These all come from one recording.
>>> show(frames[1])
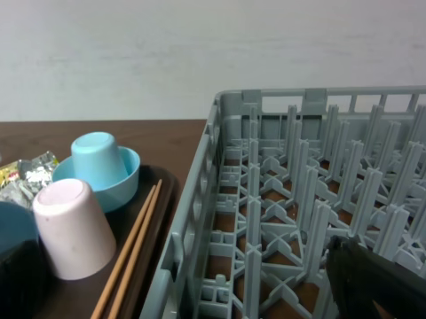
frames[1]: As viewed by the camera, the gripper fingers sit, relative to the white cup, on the right.
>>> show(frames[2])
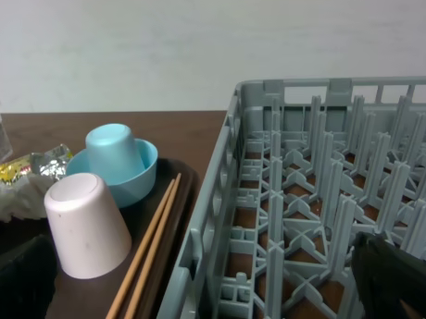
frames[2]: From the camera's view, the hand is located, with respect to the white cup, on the right.
